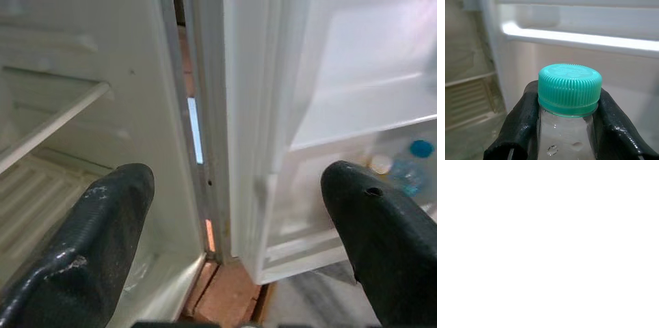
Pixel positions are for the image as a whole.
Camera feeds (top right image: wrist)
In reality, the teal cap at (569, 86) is three centimetres wide.
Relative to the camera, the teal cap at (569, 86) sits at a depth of six centimetres.
